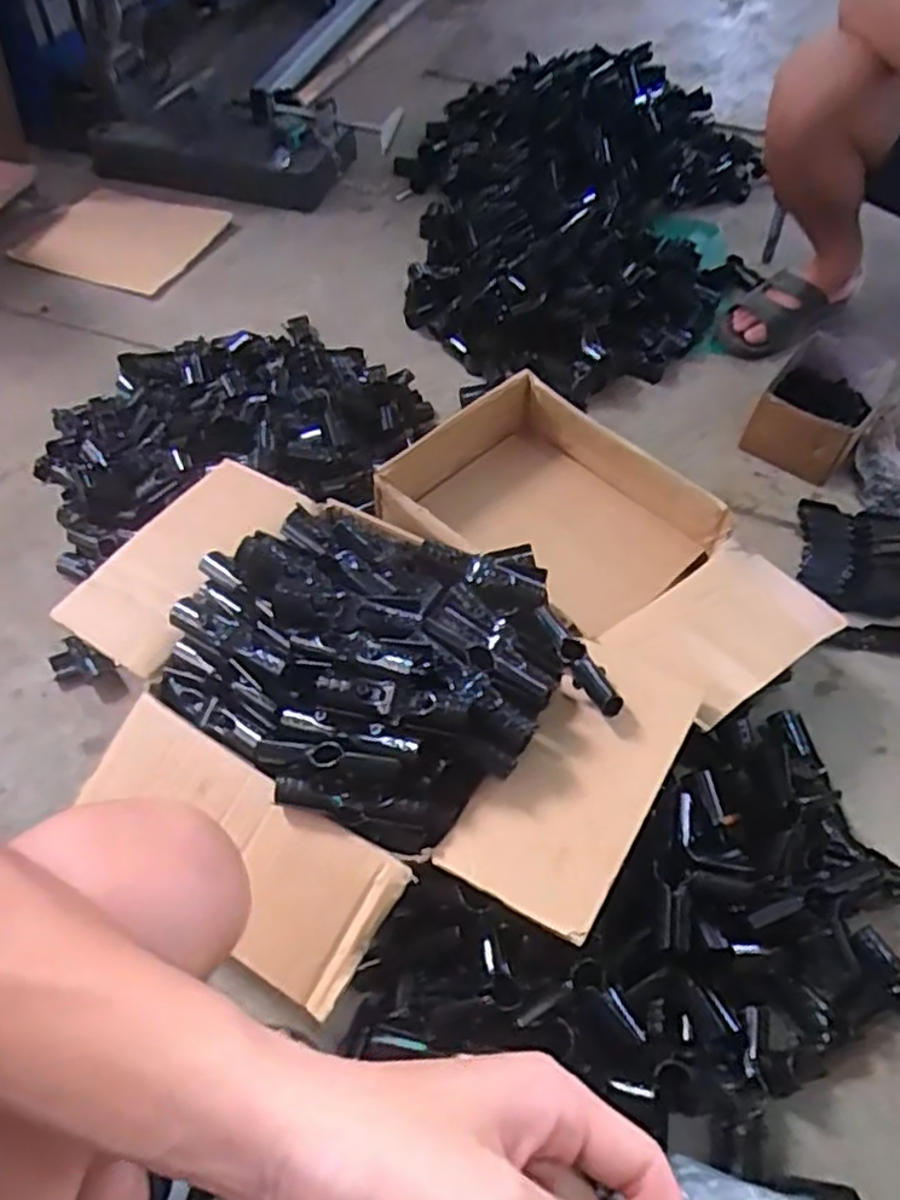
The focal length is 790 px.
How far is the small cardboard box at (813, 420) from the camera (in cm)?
115.4
